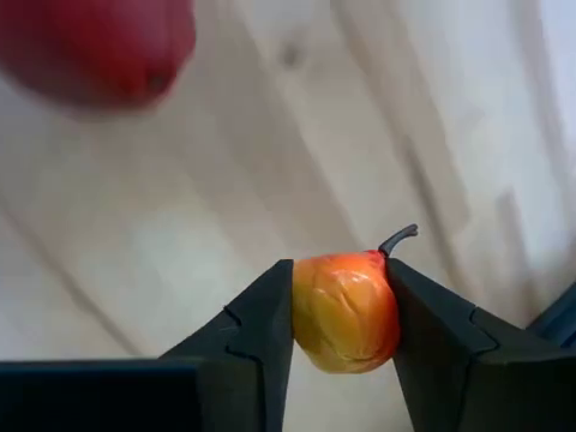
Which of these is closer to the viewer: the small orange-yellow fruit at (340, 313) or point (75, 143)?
The small orange-yellow fruit at (340, 313)

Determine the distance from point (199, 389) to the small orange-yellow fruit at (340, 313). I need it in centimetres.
About 5.4 cm

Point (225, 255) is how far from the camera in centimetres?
About 14.8 cm

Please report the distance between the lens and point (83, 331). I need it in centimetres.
About 13.6 cm

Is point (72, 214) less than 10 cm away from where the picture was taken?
No

